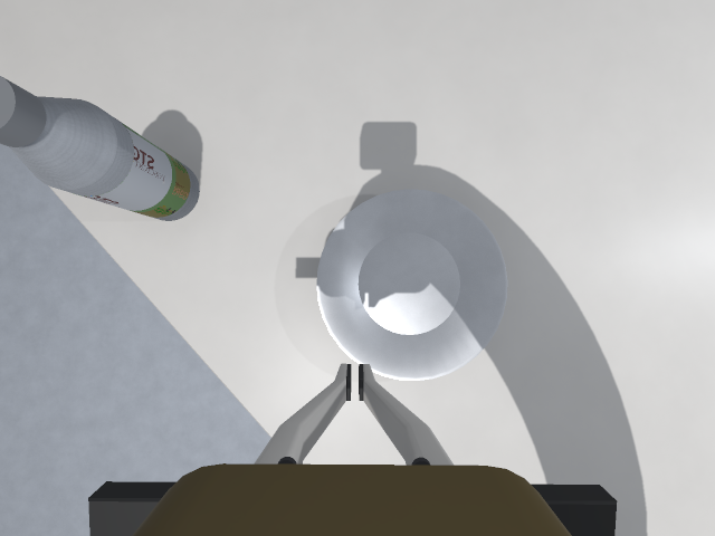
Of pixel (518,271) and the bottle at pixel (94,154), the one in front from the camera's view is the bottle at pixel (94,154).
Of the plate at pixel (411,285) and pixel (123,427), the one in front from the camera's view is the plate at pixel (411,285).
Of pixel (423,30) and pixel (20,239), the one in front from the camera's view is pixel (423,30).
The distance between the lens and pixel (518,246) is 262 millimetres.
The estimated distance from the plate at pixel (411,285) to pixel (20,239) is 1420 millimetres.
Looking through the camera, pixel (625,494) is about 255 millimetres away.
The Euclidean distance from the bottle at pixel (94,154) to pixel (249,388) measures 206 millimetres.
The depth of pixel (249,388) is 254 millimetres.
